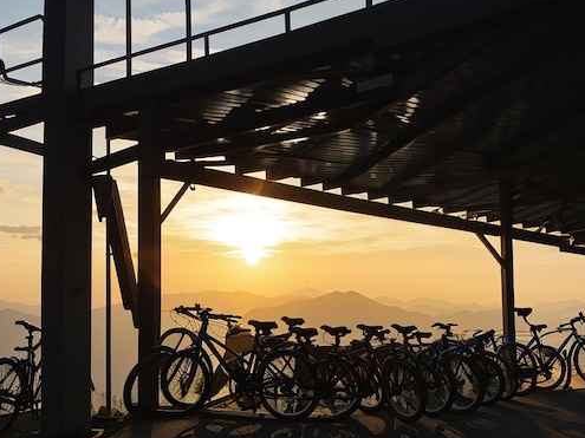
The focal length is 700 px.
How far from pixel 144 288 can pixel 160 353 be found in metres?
0.66

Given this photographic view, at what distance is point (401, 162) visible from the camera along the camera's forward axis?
10315 millimetres

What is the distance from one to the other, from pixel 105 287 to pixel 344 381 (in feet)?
10.7

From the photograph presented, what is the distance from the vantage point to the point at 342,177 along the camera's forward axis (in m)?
11.1

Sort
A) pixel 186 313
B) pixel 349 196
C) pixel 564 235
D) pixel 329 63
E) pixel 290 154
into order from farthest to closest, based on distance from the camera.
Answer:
pixel 564 235 > pixel 349 196 > pixel 290 154 > pixel 186 313 > pixel 329 63

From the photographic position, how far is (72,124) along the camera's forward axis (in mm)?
7180

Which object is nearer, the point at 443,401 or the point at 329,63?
the point at 329,63

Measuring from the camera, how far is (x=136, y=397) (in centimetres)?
688

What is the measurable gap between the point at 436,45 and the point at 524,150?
4768mm

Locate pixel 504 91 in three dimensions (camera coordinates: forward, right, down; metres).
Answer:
(7.39, 2.21, -1.34)

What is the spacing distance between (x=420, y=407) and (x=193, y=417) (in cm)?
225

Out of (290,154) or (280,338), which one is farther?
(290,154)

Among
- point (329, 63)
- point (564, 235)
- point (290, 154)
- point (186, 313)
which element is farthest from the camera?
point (564, 235)

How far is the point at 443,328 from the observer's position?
891 cm

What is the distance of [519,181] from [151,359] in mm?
7630

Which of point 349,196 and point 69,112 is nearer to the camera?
point 69,112

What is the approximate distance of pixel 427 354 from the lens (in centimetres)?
805

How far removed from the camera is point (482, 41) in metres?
5.48

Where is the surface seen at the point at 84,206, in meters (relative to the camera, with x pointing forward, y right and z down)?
(7.16, -2.16, -0.14)

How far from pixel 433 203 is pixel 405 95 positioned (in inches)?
328

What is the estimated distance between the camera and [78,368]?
698 centimetres

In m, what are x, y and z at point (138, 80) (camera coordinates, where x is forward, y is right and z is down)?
(7.03, -1.56, -1.41)

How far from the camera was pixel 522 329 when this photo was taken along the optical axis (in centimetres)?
994
